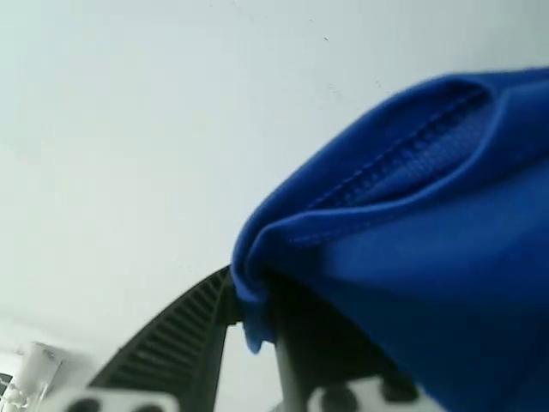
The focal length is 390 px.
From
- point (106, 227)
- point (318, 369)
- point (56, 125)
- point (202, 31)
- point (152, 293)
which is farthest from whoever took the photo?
point (152, 293)

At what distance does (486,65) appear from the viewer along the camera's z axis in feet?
0.944

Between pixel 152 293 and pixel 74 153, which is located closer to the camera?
pixel 74 153

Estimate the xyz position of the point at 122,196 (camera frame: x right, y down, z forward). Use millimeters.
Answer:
(-132, -9, 340)

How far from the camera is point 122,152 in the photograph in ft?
1.058

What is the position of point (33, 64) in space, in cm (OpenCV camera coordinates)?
(-18.1, -10.8, 29.4)

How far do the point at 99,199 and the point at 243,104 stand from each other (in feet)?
0.499

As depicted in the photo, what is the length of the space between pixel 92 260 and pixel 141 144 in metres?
0.128

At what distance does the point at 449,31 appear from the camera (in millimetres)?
279

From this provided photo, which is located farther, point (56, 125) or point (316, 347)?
point (56, 125)

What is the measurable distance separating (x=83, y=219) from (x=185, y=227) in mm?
90

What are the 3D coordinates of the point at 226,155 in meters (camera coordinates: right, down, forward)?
(-0.039, -0.043, 0.325)

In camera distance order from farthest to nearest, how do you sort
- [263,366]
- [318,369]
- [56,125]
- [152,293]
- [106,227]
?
[263,366]
[152,293]
[106,227]
[56,125]
[318,369]

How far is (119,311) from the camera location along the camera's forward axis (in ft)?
1.293

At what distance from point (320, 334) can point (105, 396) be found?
0.164 feet

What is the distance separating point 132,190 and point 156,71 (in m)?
0.104

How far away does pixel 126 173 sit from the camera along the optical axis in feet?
1.085

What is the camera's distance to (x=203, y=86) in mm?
300

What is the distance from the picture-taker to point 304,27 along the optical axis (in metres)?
0.282

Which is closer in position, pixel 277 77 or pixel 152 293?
pixel 277 77

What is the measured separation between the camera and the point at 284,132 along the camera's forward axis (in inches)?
12.42

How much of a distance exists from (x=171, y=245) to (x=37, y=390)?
0.206m

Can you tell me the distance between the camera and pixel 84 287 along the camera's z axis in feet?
1.244
